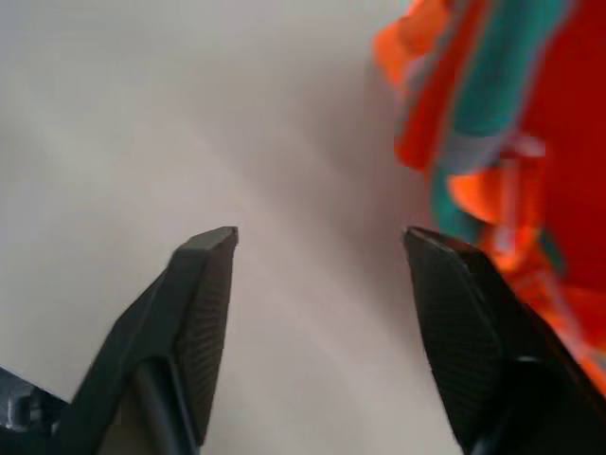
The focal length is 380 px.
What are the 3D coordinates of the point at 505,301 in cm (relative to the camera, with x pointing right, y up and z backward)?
(3.5, -1.3, -6.2)

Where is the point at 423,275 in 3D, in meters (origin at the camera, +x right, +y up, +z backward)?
(0.030, -0.011, -0.088)

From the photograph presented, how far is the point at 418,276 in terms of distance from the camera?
9.1 cm

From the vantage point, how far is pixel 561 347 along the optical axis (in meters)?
0.058

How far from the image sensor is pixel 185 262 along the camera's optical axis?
0.232 feet

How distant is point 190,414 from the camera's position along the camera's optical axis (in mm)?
63

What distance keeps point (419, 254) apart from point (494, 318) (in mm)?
33

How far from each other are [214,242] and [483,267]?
0.176 feet

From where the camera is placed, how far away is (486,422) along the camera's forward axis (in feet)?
0.199

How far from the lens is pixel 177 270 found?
69 mm

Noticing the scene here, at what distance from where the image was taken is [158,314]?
61 millimetres

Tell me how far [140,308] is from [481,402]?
5.9cm

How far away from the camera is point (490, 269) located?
68 millimetres

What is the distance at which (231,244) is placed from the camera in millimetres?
93

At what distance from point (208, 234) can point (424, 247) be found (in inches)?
2.04

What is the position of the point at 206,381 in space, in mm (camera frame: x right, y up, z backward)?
(-17, -30, -71)
